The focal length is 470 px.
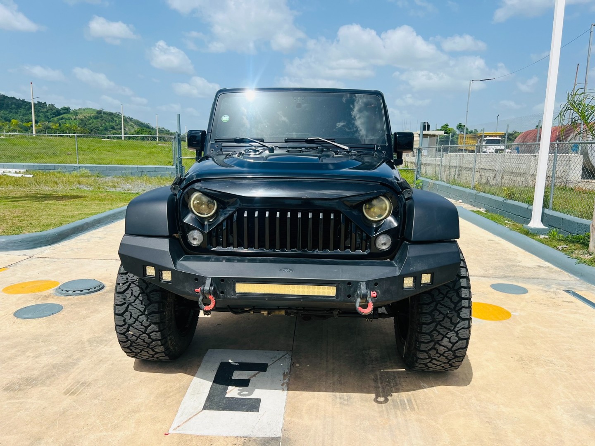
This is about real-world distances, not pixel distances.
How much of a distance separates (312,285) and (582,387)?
195 centimetres

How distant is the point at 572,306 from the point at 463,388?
7.21 feet

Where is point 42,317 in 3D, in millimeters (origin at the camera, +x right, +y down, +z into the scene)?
(-2158, 799, 3941)

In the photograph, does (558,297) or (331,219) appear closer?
(331,219)

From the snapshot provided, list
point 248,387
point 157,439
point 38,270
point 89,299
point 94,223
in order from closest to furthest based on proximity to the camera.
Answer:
1. point 157,439
2. point 248,387
3. point 89,299
4. point 38,270
5. point 94,223

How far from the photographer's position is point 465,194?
12.4 metres

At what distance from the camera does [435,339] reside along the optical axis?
2867 millimetres

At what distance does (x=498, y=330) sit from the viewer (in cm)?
387

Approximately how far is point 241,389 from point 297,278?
94cm

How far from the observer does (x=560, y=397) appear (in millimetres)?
2871

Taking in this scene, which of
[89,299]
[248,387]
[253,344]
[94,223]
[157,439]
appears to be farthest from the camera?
[94,223]

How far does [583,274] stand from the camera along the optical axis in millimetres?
5469

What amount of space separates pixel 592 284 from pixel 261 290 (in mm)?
4454

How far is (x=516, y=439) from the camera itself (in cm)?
245

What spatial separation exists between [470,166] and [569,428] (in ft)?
39.5

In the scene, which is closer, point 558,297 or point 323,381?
point 323,381

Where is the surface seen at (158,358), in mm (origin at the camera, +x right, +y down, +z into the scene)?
(-931, 903, 3109)

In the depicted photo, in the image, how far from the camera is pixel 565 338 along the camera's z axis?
372cm

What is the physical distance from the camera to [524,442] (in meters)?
2.42

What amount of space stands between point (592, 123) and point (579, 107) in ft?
0.97

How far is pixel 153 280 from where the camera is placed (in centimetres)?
265

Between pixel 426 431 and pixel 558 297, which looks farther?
pixel 558 297

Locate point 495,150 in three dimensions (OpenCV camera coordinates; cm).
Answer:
(872, -319, 2052)
